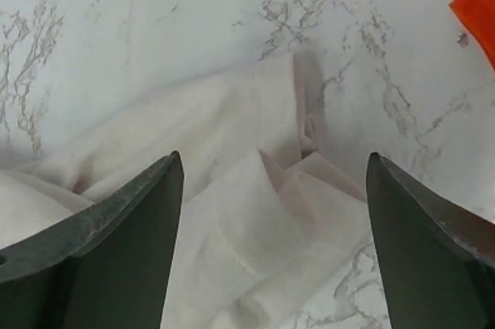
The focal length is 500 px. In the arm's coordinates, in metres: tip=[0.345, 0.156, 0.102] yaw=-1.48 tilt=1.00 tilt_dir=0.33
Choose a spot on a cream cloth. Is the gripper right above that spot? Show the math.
Cream cloth: at (272, 217)
Going straight down, the gripper lands at: (331, 160)
Gap right in the picture ≈ -0.018 m
Gap up in the picture ≈ -0.021 m
Picture right, in the arm's axes = (cos(yaw), sin(yaw)) = (cos(-1.48), sin(-1.48)) = (0.091, -0.996)
Picture up, in the arm's axes = (-sin(yaw), cos(yaw)) = (0.996, 0.091)
Move = gap right × picture right + gap up × picture up = -0.018 × (0.091, -0.996) + (-0.021) × (0.996, 0.091) = (-0.023, 0.016) m
Goal = tip + move = (0.345, 0.156) + (-0.023, 0.016) = (0.322, 0.172) m
Length of the move = √((-0.023)² + 0.016²) = 0.028 m
Lined up (within 0.02 m)? 0.028 ≥ 0.02, so no
